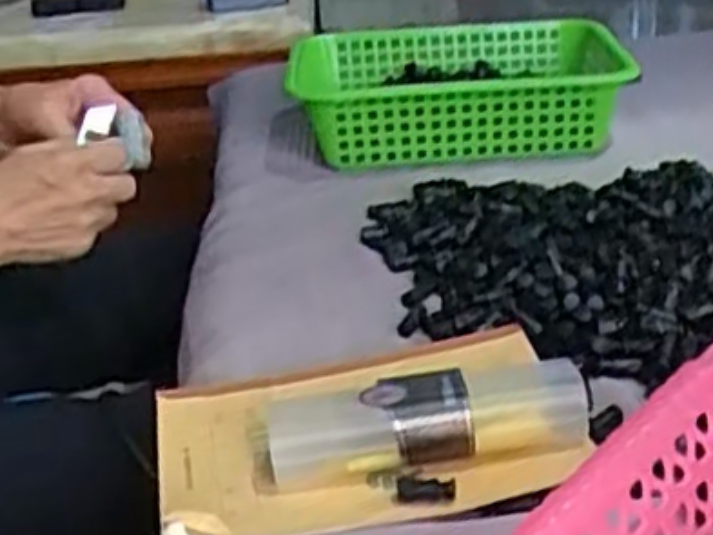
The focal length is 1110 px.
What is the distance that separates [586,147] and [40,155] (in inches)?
17.62

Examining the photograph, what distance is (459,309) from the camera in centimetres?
67.3

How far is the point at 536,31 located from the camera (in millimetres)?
1057

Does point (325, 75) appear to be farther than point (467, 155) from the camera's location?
Yes

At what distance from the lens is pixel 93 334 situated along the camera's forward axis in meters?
0.805

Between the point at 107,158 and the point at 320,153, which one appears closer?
the point at 107,158

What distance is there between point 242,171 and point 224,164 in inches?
0.85

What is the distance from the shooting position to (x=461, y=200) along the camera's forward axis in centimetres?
81.0

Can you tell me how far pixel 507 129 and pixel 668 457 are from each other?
556 millimetres

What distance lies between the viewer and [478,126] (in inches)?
36.39

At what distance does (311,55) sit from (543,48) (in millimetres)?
227

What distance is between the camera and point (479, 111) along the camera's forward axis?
2.993 feet

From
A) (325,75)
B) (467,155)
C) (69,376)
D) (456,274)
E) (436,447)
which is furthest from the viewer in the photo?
(325,75)

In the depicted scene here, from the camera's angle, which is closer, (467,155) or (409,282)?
(409,282)

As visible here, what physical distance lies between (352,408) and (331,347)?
17.5 centimetres

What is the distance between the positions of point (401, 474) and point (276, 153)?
1.694 feet

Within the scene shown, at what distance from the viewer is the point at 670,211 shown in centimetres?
72.9

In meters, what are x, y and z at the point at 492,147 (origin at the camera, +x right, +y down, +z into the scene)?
(0.116, -0.102, 0.944)

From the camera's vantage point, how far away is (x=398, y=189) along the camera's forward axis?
35.24 inches

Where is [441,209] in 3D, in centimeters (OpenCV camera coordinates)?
(6.2, -4.2, 81.1)

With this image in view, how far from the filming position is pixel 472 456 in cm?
53.8

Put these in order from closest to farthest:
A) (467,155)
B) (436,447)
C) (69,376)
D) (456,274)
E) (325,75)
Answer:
(436,447) → (456,274) → (69,376) → (467,155) → (325,75)

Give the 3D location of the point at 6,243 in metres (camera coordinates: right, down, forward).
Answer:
(-0.230, -0.016, 0.754)
